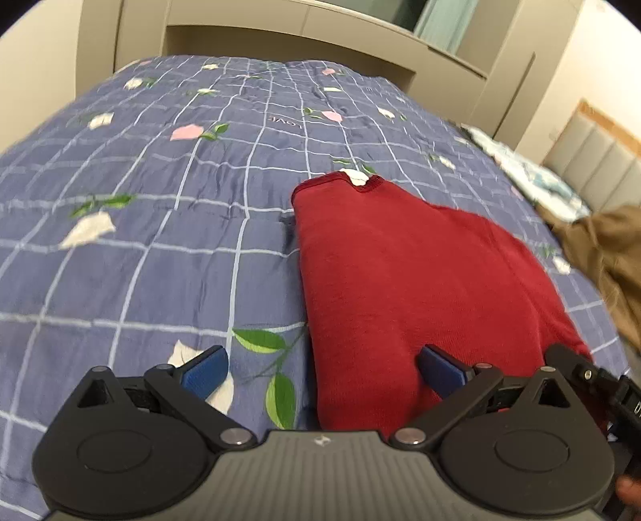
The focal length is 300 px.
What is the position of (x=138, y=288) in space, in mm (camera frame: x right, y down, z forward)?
(-117, 7, 163)

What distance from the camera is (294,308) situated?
0.614 feet

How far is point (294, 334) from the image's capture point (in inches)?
6.78

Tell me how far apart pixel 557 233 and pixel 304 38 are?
4.958ft

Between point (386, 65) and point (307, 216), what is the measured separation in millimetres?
1686

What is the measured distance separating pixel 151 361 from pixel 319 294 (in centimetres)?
10.0

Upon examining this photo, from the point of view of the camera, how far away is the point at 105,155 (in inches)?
9.84

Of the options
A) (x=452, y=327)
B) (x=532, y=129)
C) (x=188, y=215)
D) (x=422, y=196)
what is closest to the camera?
(x=452, y=327)

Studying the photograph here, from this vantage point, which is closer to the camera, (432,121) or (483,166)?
(483,166)

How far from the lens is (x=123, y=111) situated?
340mm

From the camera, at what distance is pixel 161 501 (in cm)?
3.6

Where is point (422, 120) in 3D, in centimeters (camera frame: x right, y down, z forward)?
(26.7, -42.3, 68.6)

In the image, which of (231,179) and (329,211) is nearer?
(329,211)

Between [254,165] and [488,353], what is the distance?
28.6cm

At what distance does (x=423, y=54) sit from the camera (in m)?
1.240

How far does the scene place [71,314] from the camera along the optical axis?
134mm

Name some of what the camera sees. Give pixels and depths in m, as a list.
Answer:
- blue checked quilt [160, 240]: 0.195 m
- red garment [416, 288]: 0.169 m

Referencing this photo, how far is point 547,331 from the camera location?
175 mm
